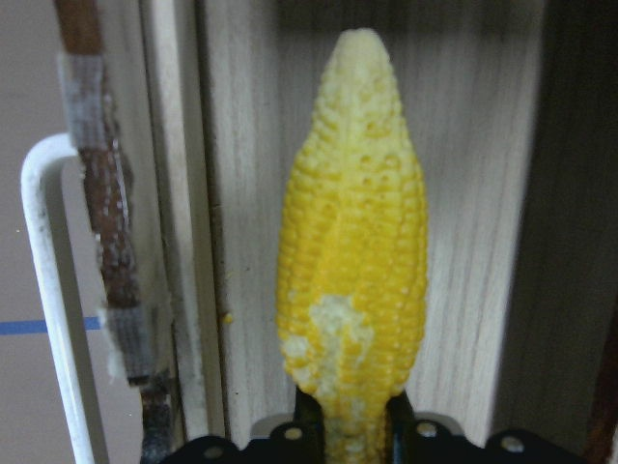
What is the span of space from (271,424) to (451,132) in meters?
0.131

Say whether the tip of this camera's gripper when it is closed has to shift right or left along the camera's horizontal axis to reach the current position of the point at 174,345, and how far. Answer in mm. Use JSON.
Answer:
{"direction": "left", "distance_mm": 60}

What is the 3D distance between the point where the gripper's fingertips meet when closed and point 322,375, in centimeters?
3.4

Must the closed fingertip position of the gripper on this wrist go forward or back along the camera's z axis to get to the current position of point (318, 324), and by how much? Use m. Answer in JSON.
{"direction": "back", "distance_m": 0.032}

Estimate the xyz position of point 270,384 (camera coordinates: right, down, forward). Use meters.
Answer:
(-0.019, 0.072, 0.214)

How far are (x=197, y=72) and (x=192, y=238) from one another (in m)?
0.061

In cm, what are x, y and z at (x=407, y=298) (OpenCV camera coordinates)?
(2.8, 1.8, 12.8)

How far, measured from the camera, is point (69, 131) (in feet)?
0.337

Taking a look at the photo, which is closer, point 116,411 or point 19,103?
point 19,103

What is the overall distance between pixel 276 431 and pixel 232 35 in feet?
0.441

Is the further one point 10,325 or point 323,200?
point 10,325

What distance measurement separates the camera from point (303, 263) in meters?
0.128

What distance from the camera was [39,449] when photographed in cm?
34.0

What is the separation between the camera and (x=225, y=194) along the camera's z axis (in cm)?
18.1

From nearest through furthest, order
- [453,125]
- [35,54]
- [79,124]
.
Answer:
[79,124] < [453,125] < [35,54]

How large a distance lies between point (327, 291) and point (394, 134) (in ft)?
0.153

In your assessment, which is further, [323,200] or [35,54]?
[35,54]

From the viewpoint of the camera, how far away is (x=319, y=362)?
0.429 feet

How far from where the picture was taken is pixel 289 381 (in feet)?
0.704

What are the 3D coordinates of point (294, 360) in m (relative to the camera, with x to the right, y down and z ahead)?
(-0.005, 0.038, 0.133)

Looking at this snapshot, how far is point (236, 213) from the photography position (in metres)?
0.184

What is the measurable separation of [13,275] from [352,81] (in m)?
0.286

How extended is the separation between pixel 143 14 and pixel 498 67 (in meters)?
0.132

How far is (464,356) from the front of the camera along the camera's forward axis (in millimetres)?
220

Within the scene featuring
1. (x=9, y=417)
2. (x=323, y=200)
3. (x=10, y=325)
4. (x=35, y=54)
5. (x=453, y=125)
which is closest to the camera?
(x=323, y=200)

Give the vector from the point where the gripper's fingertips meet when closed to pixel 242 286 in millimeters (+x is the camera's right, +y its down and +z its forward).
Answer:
(-42, -34, 35)

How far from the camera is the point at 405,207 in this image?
0.402ft
